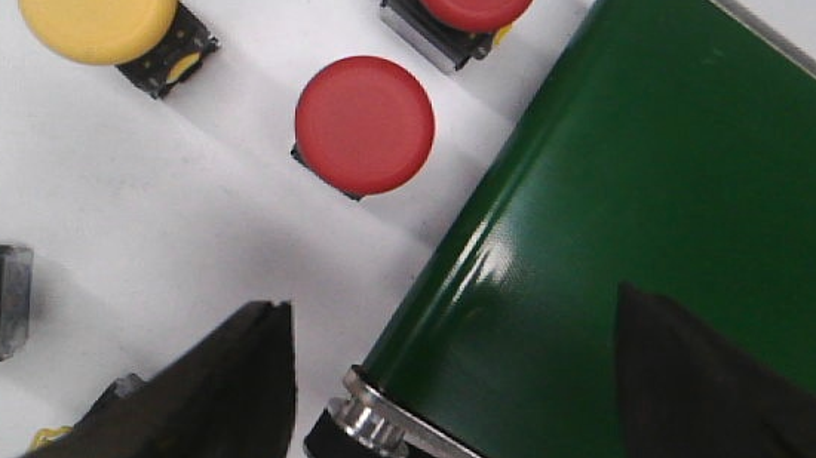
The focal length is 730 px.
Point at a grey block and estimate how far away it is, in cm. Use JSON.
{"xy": [0, 300], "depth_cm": 23.0}
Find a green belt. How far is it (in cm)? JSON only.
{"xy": [690, 196], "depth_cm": 22.4}
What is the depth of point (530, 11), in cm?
28.7
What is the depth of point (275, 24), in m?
0.270
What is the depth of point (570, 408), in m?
0.216
